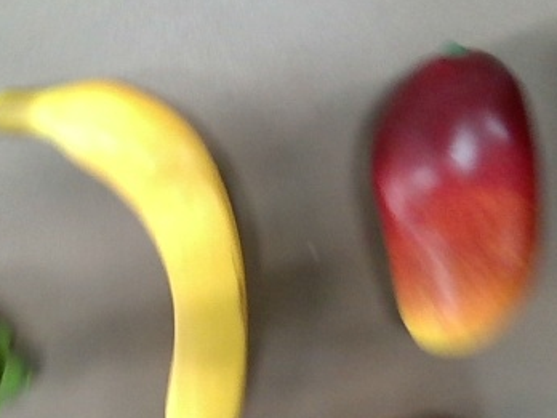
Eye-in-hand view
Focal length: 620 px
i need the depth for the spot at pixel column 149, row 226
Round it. Approx. 25 cm.
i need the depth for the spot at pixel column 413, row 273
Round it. Approx. 25 cm.
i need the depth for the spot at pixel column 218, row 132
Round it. Approx. 27 cm.
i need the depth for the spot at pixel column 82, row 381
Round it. Approx. 30 cm.
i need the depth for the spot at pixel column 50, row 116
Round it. Approx. 24 cm.
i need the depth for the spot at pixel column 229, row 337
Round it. Approx. 26 cm.
